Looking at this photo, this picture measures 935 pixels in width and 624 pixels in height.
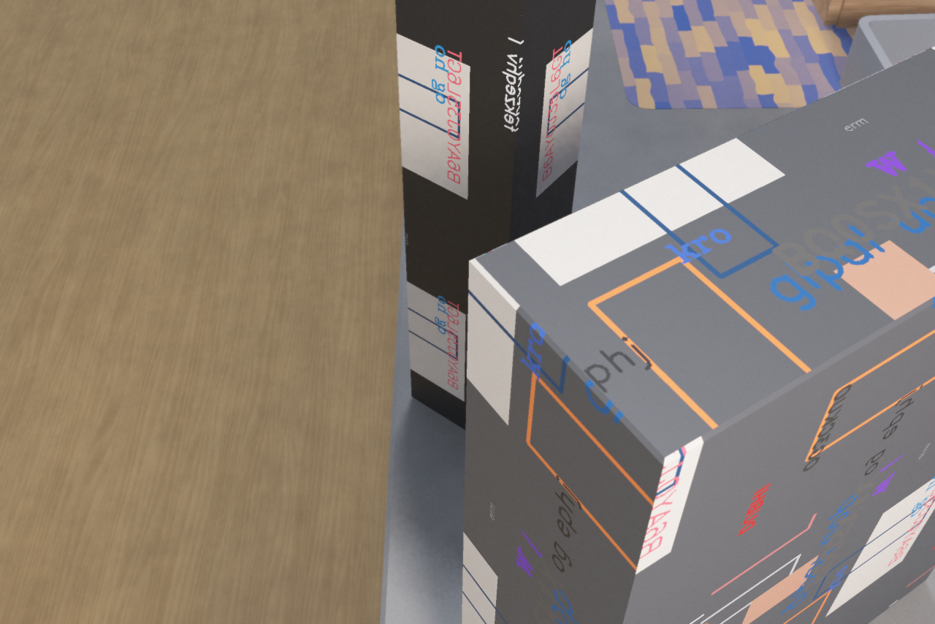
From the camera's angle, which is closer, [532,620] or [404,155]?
[532,620]

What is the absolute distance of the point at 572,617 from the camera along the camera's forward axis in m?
0.24

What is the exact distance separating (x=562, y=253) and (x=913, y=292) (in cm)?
6.6

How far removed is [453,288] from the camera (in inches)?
14.92

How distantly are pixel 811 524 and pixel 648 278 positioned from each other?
87mm

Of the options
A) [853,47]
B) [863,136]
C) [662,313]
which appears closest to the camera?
[662,313]

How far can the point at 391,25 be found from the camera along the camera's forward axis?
2346 millimetres

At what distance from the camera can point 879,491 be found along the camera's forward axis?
0.27 meters

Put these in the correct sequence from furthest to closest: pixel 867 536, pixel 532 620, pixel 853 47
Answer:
1. pixel 853 47
2. pixel 867 536
3. pixel 532 620

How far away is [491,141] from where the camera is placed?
320 millimetres

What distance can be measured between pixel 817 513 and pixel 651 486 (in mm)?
84

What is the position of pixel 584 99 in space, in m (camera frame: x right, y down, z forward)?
(0.037, -0.068, 0.340)

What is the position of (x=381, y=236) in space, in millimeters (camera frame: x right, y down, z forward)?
(-153, -134, 1888)

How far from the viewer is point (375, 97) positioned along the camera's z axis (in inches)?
85.30

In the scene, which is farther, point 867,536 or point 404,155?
point 404,155

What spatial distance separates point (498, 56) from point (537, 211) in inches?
2.67

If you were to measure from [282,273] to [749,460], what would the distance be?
1.67m

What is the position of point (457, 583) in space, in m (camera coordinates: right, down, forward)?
(-0.004, 0.099, 0.389)

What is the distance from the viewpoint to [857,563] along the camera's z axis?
0.31 meters

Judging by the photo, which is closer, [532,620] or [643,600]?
[643,600]

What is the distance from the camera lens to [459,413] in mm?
430

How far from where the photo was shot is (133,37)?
2.30m

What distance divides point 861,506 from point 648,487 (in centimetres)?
11.0
